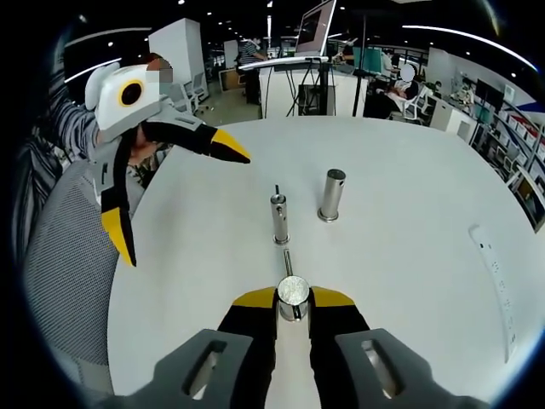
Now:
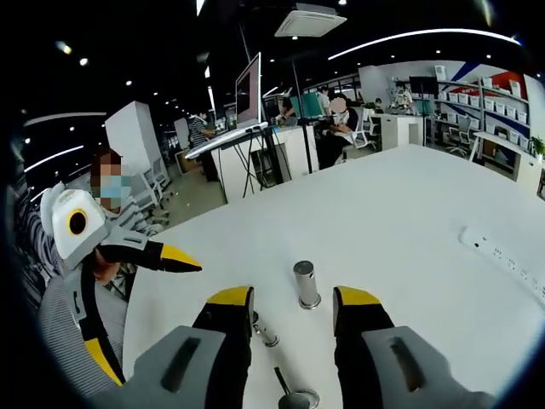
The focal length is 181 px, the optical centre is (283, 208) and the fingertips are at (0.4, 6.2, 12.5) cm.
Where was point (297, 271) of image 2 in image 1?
[330, 176]
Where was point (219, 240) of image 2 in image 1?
[255, 145]
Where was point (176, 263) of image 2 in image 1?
[225, 150]
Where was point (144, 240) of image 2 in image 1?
[197, 122]
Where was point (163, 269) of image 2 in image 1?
[207, 154]
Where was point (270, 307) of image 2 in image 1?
[290, 207]
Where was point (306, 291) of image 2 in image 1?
[329, 203]
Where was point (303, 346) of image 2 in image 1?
[310, 253]
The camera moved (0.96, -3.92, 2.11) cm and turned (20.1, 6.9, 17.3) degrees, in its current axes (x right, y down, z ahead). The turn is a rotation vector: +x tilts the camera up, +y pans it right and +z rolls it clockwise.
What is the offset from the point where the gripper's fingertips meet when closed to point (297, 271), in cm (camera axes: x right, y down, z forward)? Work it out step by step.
Same point in image 1: (330, 176)
Lens distortion: too large to triangulate
Depth by eye ~ 16.1 cm
Right of the camera ~ 1.3 cm
Down from the camera ~ 5.9 cm
From the fingertips = (right, down, depth) - fingertips = (1.3, 5.9, 16.1) - (0.4, 6.2, 12.5) = (0.9, -0.3, 3.6) cm
If I closed now, would that point be between the fingertips? no
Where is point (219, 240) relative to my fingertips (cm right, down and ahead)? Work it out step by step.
Same point in image 1: (255, 145)
Lens distortion: too large to triangulate
Depth by eye ~ 33.8 cm
Right of the camera ~ -12.7 cm
Down from the camera ~ 6.4 cm
From the fingertips = (right, down, depth) - fingertips = (-12.7, 6.4, 33.8) - (0.4, 6.2, 12.5) = (-13.1, 0.2, 21.3) cm
If I closed now, would that point be between the fingertips? no
